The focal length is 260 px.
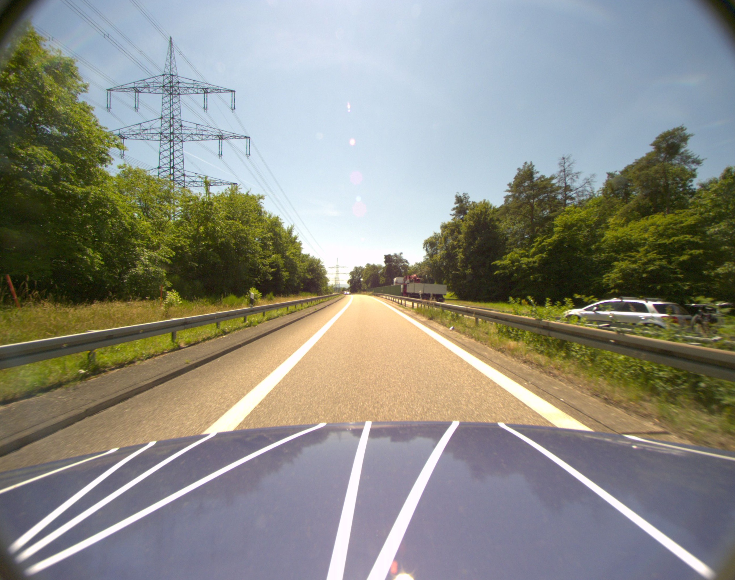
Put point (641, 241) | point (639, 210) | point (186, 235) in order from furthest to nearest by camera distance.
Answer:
point (639, 210) > point (641, 241) > point (186, 235)

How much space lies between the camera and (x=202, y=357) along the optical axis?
6245 millimetres

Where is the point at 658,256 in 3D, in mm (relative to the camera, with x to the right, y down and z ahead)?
(24658, -3097, 21984)

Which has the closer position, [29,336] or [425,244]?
[29,336]

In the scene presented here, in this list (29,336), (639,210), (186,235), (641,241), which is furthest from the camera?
(639,210)

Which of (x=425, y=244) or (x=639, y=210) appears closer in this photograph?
(x=639, y=210)

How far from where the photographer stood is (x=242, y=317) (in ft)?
31.5

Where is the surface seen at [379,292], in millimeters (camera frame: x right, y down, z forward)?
(2142, -156, 50757)

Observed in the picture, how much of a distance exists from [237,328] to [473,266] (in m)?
34.1

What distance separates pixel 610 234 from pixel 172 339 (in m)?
34.1

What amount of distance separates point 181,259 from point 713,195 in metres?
41.5

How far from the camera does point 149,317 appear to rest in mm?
10295

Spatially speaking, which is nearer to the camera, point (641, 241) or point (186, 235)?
point (186, 235)

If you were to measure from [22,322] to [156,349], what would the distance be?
12.1 feet

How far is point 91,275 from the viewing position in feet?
36.9

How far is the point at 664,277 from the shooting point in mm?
21012

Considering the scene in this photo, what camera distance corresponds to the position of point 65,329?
707cm

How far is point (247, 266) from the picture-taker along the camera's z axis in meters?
24.4

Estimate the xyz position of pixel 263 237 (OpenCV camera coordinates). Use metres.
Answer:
(-12.60, -6.61, 30.81)

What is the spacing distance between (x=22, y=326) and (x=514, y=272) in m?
38.6

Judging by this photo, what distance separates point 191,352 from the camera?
261 inches

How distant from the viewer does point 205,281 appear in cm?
2195

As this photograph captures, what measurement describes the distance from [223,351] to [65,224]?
872 centimetres
